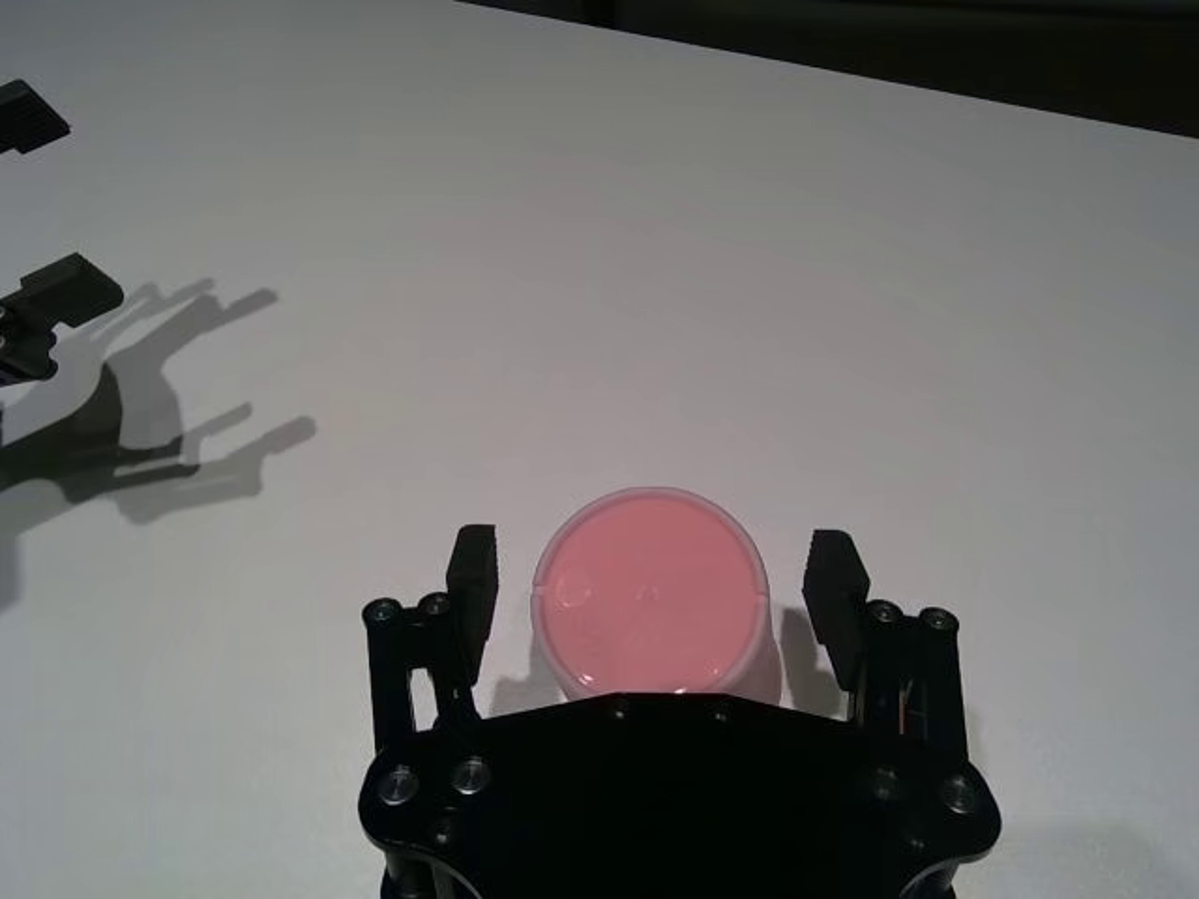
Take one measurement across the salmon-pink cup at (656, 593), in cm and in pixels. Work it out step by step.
Physical size: about 5.2 cm
Endpoints: (533, 590), (768, 596)
Apparent size = sqrt((768 - 533)^2 + (596 - 590)^2) = 235 px
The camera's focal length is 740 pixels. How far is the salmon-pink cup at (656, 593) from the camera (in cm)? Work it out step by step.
Depth = focal length * physical size / apparent size = 740 * 5.2 / 235 = 16.4 cm
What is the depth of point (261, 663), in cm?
25.6
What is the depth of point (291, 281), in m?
0.340
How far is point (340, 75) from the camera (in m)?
0.408
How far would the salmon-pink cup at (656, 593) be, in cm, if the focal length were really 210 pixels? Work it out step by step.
Depth = focal length * physical size / apparent size = 210 * 5.2 / 235 = 4.6 cm
